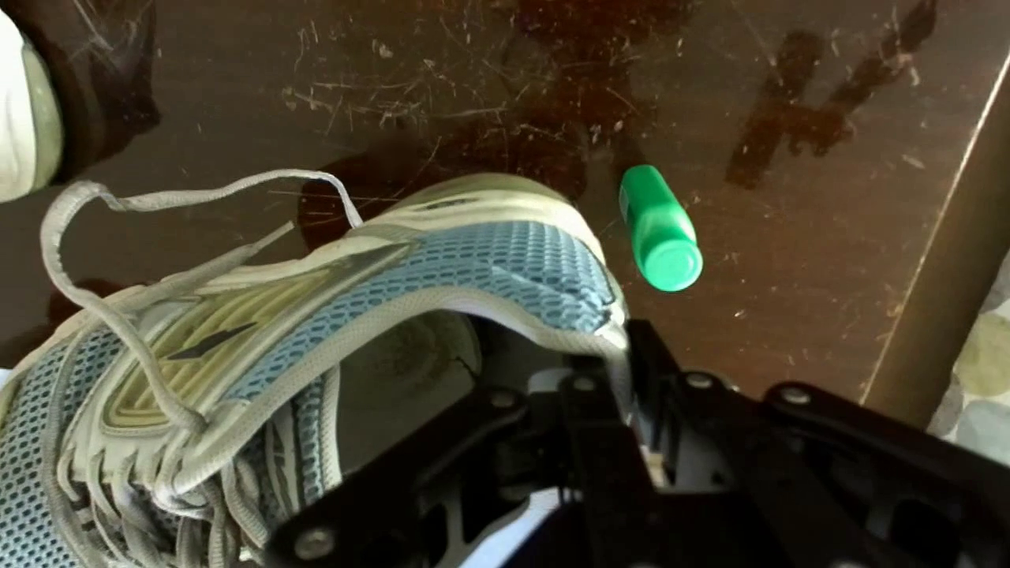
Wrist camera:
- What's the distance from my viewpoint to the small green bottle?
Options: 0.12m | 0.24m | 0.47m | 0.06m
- 0.24m
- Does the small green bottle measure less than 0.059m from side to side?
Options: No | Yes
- Yes
